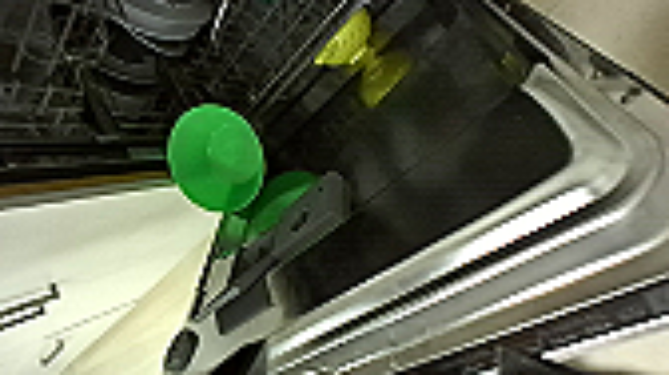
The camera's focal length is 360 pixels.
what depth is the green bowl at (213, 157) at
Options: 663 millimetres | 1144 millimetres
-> 663 millimetres
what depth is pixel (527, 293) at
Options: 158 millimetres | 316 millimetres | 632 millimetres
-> 158 millimetres
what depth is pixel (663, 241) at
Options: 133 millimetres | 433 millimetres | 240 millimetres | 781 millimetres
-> 133 millimetres
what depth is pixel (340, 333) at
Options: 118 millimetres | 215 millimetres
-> 215 millimetres
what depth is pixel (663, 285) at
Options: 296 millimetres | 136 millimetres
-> 136 millimetres
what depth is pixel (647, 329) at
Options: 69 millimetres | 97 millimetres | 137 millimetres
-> 137 millimetres
